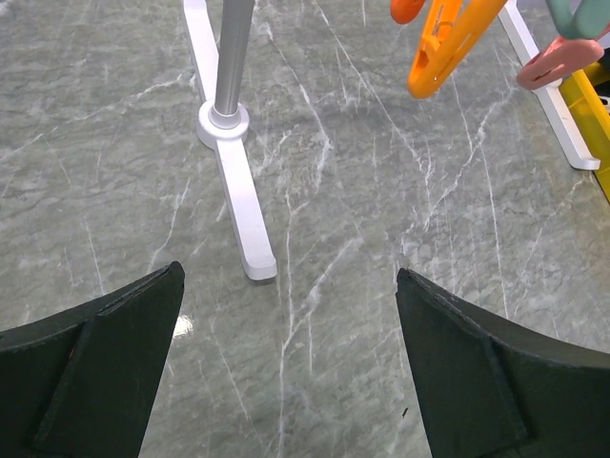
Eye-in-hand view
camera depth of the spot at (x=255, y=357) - 363 mm
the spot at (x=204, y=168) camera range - 417 mm
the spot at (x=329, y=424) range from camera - 361 mm
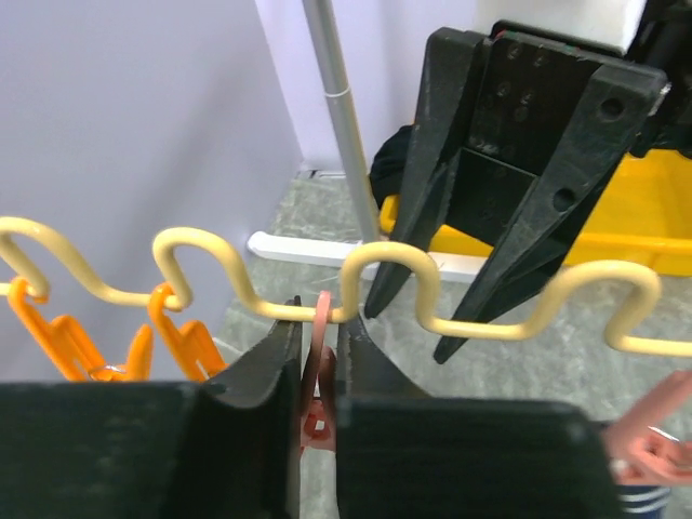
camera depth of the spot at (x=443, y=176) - 188 mm
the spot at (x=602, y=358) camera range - 427 mm
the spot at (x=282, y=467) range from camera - 63 mm
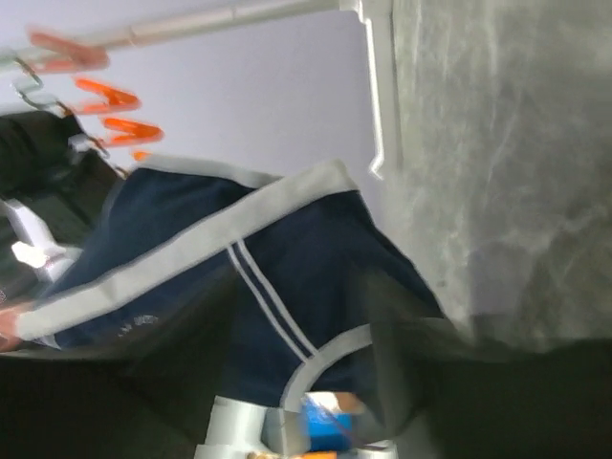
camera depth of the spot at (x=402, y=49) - 321 mm
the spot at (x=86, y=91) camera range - 767 mm
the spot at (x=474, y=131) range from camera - 175 mm
